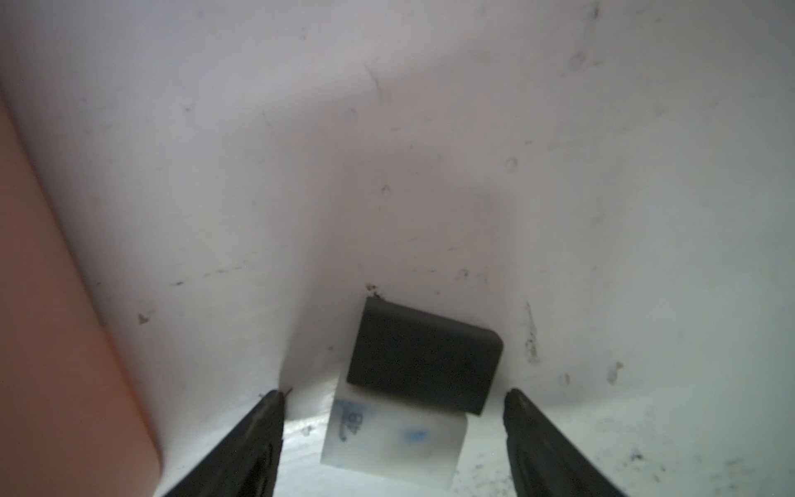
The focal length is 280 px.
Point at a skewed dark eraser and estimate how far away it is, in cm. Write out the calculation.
Pixel: (426, 358)
Endpoints: (356, 339), (493, 376)
Size in pixels = √((493 − 356)² + (376 − 339)²) = 142 px
Actual size ≈ 4.6 cm
Distance = focal length × actual size ÷ size in pixels = 280 × 4.6 ÷ 142 = 9.1 cm
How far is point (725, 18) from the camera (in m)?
0.081
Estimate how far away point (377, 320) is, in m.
0.087
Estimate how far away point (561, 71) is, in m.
0.082
